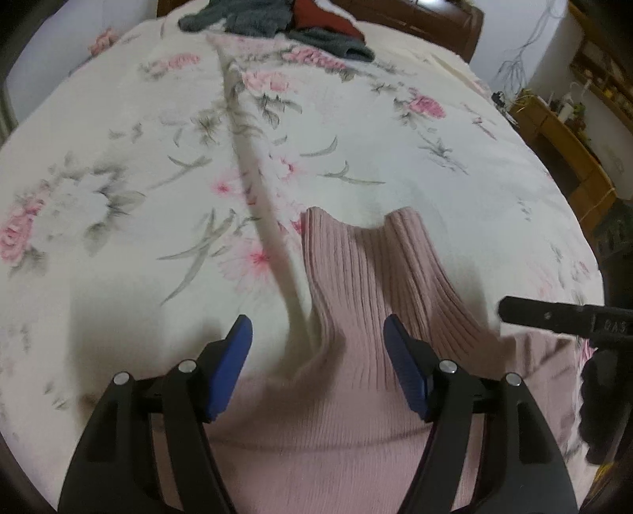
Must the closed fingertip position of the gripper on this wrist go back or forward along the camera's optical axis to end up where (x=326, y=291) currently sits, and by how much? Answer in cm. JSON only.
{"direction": "forward", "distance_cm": 3.3}

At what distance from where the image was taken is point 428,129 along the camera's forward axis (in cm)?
35.2

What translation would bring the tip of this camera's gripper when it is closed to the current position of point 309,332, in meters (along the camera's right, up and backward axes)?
(-0.006, -0.014, -0.025)

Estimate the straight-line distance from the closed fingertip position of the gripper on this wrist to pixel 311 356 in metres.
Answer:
0.035

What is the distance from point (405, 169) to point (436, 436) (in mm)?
293

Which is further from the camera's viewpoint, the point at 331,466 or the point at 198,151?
the point at 198,151

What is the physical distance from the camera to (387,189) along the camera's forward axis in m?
0.249

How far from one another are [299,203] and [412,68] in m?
0.690

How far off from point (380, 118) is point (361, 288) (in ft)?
0.953

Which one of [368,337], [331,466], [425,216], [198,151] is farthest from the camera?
[425,216]

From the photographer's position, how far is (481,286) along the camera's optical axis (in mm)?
210

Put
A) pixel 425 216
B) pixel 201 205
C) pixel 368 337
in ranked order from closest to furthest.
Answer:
pixel 368 337 < pixel 201 205 < pixel 425 216

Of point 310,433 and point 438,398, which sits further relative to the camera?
point 310,433

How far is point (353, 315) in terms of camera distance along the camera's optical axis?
0.545 ft

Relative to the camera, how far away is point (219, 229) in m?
0.181

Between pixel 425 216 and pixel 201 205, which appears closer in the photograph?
pixel 201 205

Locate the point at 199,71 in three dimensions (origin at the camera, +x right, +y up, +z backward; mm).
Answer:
(-202, 322, -283)

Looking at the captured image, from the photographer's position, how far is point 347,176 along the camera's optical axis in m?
0.247

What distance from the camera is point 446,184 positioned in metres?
0.282

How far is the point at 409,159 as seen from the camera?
29.0 cm

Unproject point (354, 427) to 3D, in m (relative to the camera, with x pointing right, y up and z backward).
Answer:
(0.023, -0.107, -0.127)

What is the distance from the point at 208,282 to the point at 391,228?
144 millimetres

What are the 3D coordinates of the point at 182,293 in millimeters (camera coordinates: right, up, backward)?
(-95, -24, -151)

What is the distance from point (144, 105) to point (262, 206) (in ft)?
0.898

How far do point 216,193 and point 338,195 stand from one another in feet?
0.376

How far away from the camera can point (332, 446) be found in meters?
0.115

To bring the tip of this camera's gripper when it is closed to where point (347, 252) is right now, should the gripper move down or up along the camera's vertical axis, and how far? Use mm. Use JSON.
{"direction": "up", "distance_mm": 41}
